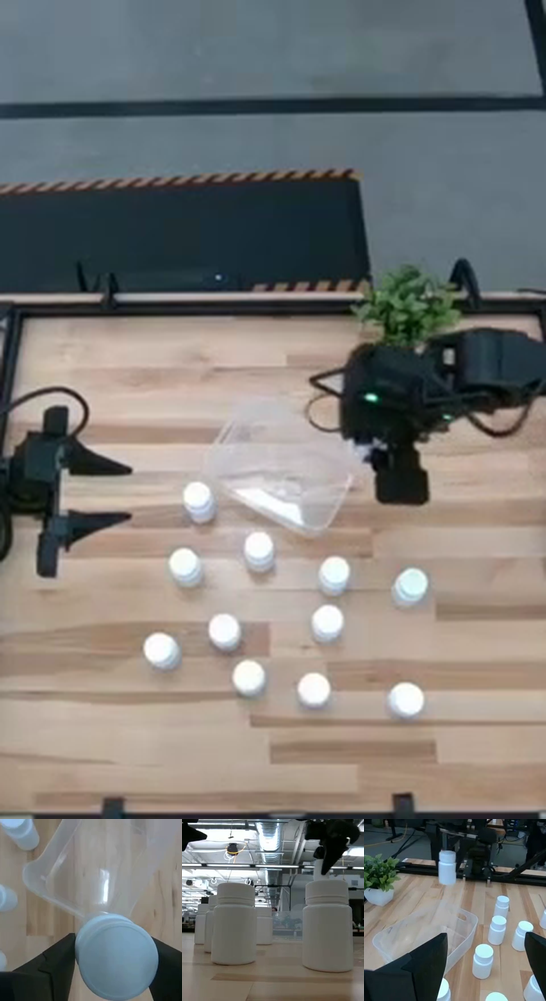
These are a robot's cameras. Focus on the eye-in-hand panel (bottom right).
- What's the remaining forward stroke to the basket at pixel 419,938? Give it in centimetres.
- About 28.3 centimetres along the axis.
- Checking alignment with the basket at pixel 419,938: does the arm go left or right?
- Pretty sure it's left.
